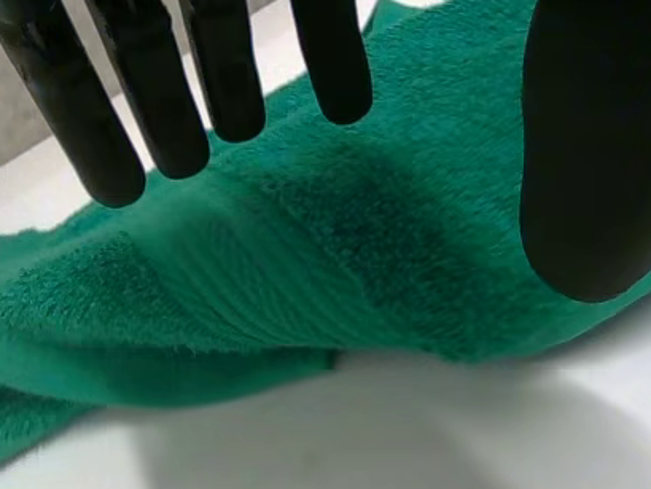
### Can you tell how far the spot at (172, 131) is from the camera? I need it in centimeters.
roughly 13.4 cm

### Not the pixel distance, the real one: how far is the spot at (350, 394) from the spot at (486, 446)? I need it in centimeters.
roughly 4.0 cm

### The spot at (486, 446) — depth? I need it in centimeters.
roughly 13.9 cm

